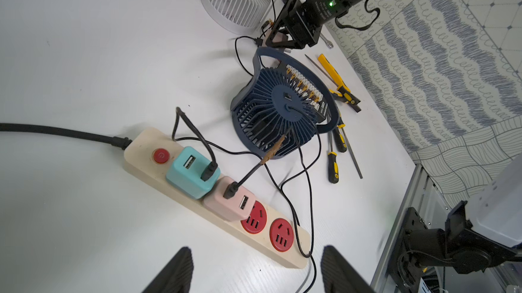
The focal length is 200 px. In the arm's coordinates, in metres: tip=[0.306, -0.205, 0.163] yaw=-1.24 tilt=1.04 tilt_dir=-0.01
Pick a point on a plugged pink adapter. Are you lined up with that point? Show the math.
Plugged pink adapter: at (231, 202)
Going straight down, the gripper lands at: (187, 256)
Error right in the image ≈ 0.019 m
Error up in the image ≈ 0.042 m
Image right, in the arm's axes = (cos(yaw), sin(yaw)) = (cos(-1.24), sin(-1.24)) = (0.325, -0.946)
Image up, in the arm's axes = (-sin(yaw), cos(yaw)) = (0.946, 0.325)
Move = error right × image right + error up × image up = 0.019 × (0.325, -0.946) + 0.042 × (0.946, 0.325) = (0.046, -0.004) m
New position = tip + move = (0.306, -0.205) + (0.046, -0.004) = (0.352, -0.209) m
Distance to move = √(0.046² + (-0.004)²) = 0.046 m
Lined up (within 0.02 m)? 0.046 ≥ 0.02, so no
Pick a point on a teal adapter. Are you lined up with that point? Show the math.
Teal adapter: at (192, 171)
Going straight down, the gripper lands at: (187, 256)
Error right in the image ≈ -0.021 m, after correcting for the viewing angle (in raw pixels, the point is right of the landing spot)
Error up in the image ≈ 0.063 m
Image right, in the arm's axes = (cos(yaw), sin(yaw)) = (cos(-1.24), sin(-1.24)) = (0.325, -0.946)
Image up, in the arm's axes = (-sin(yaw), cos(yaw)) = (0.946, 0.325)
Move = error right × image right + error up × image up = -0.021 × (0.325, -0.946) + 0.063 × (0.946, 0.325) = (0.053, 0.040) m
New position = tip + move = (0.306, -0.205) + (0.053, 0.040) = (0.359, -0.165) m
Distance to move = √(0.053² + 0.040²) = 0.066 m
Lined up (within 0.02 m)? 0.066 ≥ 0.02, so no
